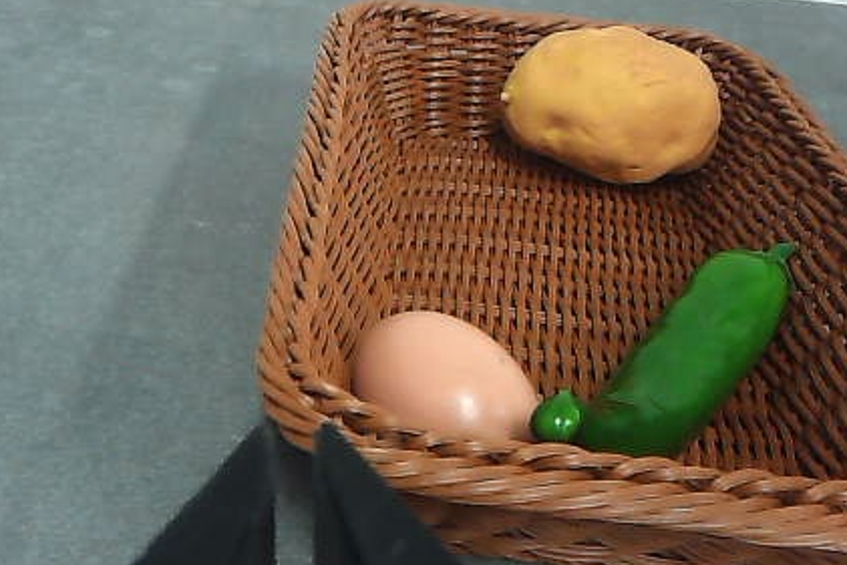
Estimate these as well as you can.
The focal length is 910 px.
**Question:** what is distance of the wicker basket at (330, 183) to the camera
**Answer:** Depth: 0.298 m.

**Question:** Compare the depth of the green pepper at (683, 354) and the orange-yellow oval fruit at (612, 103). Which is farther?
**Answer:** That's the orange-yellow oval fruit.

**Question:** How broad is the orange-yellow oval fruit at (612, 103)?
**Answer:** 0.062 m, roughly.

